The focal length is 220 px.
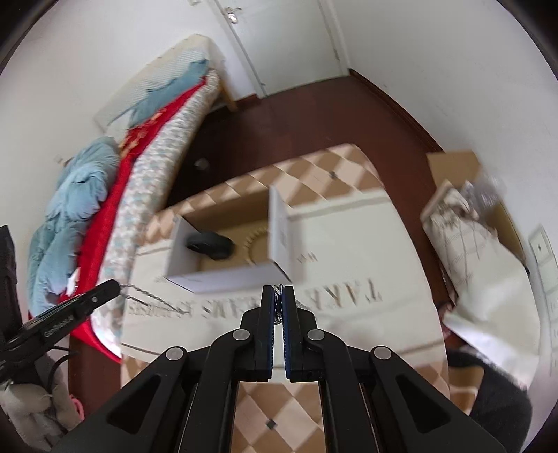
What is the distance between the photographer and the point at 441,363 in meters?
0.166

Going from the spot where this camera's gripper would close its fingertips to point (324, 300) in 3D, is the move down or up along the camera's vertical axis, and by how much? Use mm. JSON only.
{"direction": "down", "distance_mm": 46}

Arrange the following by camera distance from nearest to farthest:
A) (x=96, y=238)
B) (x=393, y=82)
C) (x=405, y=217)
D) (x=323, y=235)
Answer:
(x=323, y=235) < (x=96, y=238) < (x=405, y=217) < (x=393, y=82)

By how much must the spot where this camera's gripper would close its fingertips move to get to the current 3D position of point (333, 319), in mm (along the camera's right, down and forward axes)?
(69, 67, 120)

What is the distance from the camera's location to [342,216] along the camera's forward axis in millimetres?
321

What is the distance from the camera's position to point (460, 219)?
0.458 m

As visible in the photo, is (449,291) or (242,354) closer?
(242,354)

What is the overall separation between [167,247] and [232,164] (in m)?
1.001

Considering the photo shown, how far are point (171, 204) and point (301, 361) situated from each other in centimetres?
151.3

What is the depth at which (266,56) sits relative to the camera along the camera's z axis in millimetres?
1441

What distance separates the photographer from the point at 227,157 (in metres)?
1.386

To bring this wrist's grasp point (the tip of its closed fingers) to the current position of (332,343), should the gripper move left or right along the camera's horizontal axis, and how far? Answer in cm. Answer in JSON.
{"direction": "right", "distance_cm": 1.8}

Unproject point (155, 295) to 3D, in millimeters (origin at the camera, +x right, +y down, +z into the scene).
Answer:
(-246, 119, 374)

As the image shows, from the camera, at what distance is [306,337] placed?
2.84 inches

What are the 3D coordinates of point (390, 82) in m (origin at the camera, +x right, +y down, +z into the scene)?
(0.718, -0.987, 0.963)

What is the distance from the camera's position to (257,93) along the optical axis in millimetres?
1780

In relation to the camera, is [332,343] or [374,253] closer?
[332,343]

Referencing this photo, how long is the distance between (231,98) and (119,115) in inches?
50.28

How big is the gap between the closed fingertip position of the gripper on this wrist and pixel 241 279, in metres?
0.165

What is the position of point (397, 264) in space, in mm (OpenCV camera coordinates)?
(161, 37, 255)

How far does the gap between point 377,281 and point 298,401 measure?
0.607 feet

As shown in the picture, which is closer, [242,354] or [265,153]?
[242,354]

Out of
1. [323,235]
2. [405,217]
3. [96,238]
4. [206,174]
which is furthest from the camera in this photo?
[206,174]

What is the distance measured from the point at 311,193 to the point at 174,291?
1.011ft

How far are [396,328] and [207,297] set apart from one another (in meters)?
0.283

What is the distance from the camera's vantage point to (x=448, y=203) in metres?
0.470

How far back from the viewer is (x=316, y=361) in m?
0.064
